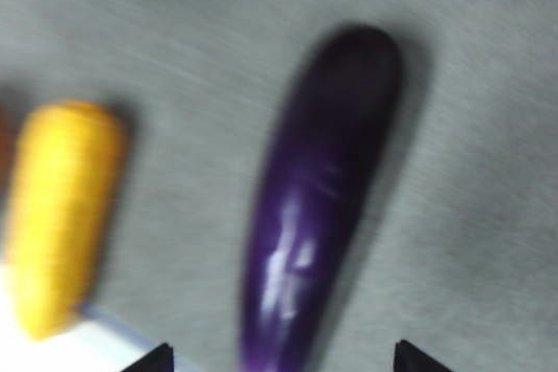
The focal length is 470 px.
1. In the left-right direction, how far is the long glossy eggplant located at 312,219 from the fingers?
right 0.5 in
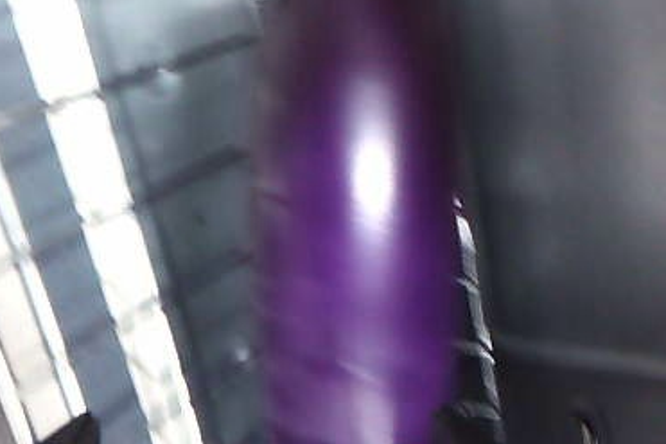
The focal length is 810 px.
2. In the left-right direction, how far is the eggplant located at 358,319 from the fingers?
right 0.7 in
